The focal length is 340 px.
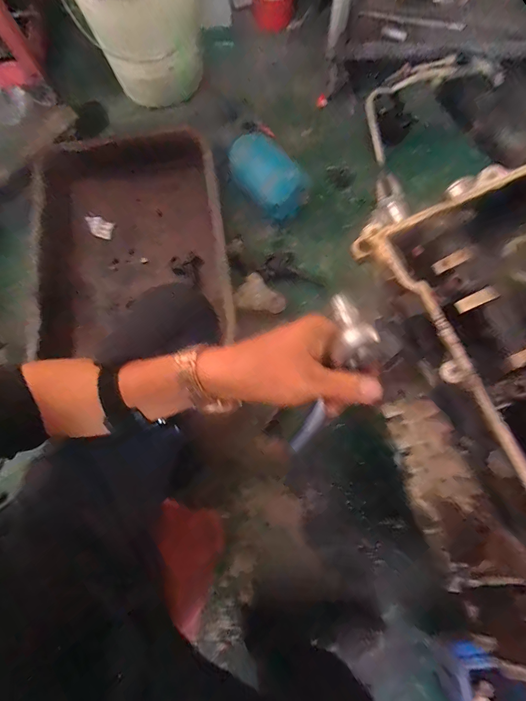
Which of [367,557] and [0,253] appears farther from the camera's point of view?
[0,253]

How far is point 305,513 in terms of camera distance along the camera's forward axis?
73.3cm

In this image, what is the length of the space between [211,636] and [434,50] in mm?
1423

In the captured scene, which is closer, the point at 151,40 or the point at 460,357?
the point at 460,357

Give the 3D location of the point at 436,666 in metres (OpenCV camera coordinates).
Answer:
(0.317, 0.576, 0.629)

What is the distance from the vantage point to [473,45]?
0.871 metres

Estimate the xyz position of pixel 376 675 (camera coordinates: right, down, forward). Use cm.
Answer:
(21.1, 60.4, 64.0)

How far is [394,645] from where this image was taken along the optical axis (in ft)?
2.102

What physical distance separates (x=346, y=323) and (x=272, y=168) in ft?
2.465

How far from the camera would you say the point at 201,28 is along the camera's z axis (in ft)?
2.986

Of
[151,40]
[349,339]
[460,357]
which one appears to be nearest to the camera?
[349,339]

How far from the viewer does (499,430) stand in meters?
0.250

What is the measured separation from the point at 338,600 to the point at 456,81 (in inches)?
49.85

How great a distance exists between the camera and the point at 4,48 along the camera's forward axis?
868mm

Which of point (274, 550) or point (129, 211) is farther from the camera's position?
point (129, 211)

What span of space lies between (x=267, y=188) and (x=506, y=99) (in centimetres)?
68.7

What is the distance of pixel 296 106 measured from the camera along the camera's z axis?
0.995 m

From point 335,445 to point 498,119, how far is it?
97.9cm

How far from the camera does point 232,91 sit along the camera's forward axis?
1039 millimetres

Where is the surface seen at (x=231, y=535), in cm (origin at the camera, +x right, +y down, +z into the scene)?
(-6.5, 38.5, 71.6)

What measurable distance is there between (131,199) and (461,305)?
0.913m

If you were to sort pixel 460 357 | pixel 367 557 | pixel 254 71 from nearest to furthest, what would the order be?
pixel 460 357 → pixel 367 557 → pixel 254 71

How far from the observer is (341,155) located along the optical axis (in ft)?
3.203
